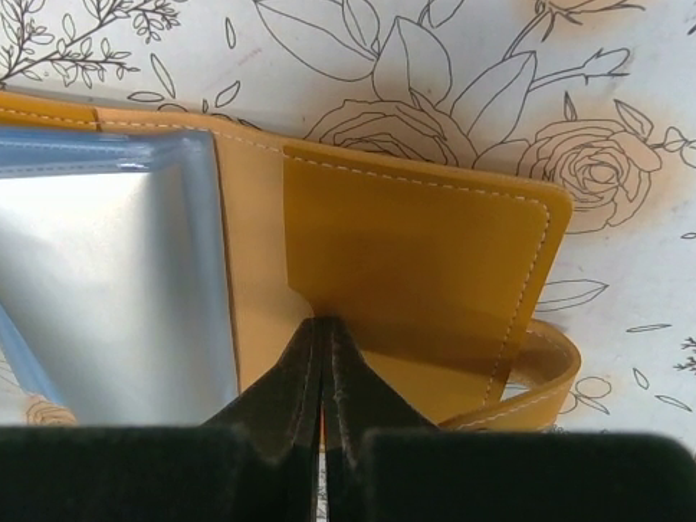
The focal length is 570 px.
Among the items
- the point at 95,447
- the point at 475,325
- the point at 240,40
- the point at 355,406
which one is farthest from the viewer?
the point at 475,325

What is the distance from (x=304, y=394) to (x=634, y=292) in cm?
8.1

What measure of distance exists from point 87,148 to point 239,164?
0.105ft

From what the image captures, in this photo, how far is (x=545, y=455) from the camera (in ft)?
0.111

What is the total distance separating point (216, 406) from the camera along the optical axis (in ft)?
0.549

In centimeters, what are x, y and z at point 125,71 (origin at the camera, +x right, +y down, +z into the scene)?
(-4.8, -4.1, 12.0)

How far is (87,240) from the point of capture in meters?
0.123

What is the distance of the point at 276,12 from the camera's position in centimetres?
10.7

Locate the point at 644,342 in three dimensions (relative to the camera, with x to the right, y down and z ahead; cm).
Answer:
(7.0, 1.9, 13.5)

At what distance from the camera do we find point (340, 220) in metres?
0.127

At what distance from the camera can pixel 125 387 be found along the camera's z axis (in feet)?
0.496

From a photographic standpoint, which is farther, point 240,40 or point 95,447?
point 240,40

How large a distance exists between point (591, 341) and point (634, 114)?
2.27 inches

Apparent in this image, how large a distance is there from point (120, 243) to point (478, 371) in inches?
3.57

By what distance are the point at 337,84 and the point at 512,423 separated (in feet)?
0.291

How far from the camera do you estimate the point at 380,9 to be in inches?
4.05

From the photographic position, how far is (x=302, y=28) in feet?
0.353

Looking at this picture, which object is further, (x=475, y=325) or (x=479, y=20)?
(x=475, y=325)

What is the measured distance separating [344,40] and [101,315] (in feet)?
0.281

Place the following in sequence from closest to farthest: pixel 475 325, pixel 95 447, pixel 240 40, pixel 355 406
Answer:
pixel 95 447, pixel 355 406, pixel 240 40, pixel 475 325

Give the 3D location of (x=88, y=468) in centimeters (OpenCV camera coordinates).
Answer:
(-1.5, 1.2, 3.2)

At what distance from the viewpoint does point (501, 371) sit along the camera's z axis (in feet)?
0.460
